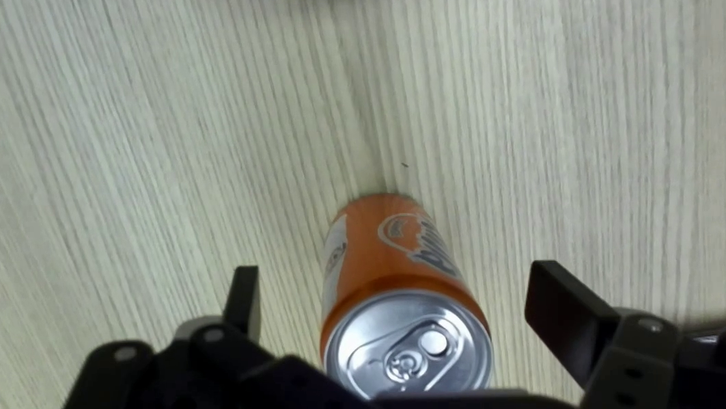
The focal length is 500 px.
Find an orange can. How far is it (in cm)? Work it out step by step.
Pixel: (403, 332)
Edge pixels: (322, 299), (467, 289)
Size in the image = √((467 - 322)² + (299 - 289)²) = 145 px
Real size ≈ 4.9 cm
Depth = focal length · real size / size in the image = 500 · 4.9 / 145 = 16.9 cm
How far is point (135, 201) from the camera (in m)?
0.259
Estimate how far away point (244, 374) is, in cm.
9.6
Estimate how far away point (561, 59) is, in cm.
22.3
